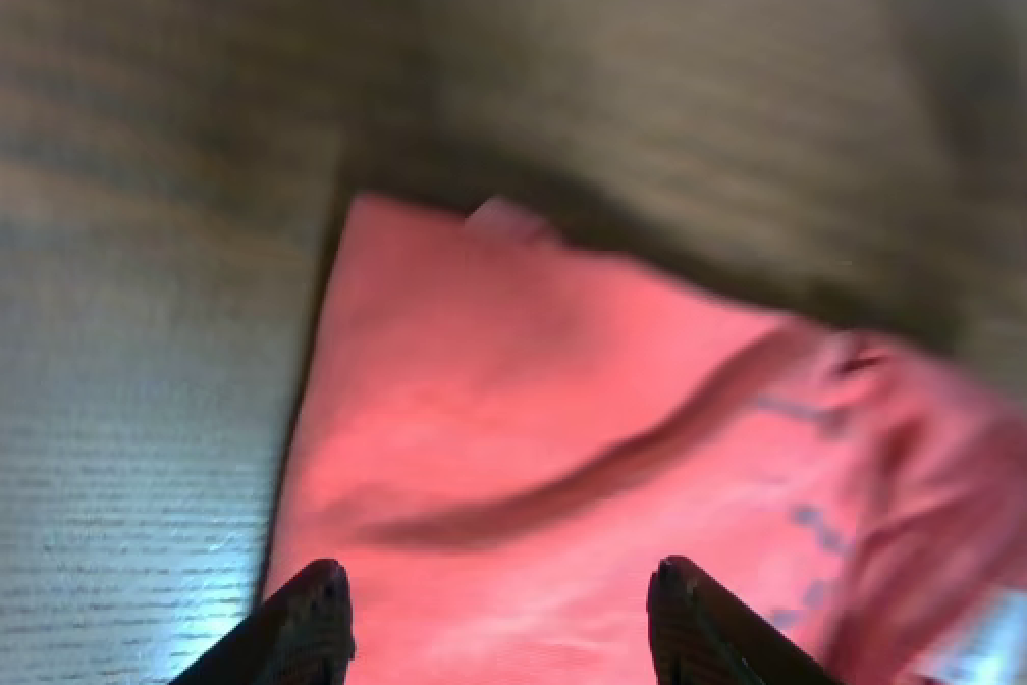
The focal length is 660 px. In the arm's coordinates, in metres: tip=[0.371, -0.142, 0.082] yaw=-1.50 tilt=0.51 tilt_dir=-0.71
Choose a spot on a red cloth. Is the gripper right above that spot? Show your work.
Red cloth: pixel (575, 420)
Where the gripper would land: (381, 455)
Error right in the picture ≈ 0.056 m
Error up in the picture ≈ 0.006 m
Picture right, in the arm's axes = (cos(yaw), sin(yaw)) = (cos(-1.50), sin(-1.50)) = (0.071, -0.997)
Picture up, in the arm's axes = (-sin(yaw), cos(yaw)) = (0.997, 0.071)
Move = error right × picture right + error up × picture up = 0.056 × (0.071, -0.997) + 0.006 × (0.997, 0.071) = (0.010, -0.055) m
New position = tip + move = (0.371, -0.142) + (0.010, -0.055) = (0.381, -0.197) m
Length of the move = √(0.010² + (-0.055)²) = 0.056 m
Lined up (within 0.02 m)? 0.056 ≥ 0.02, so no
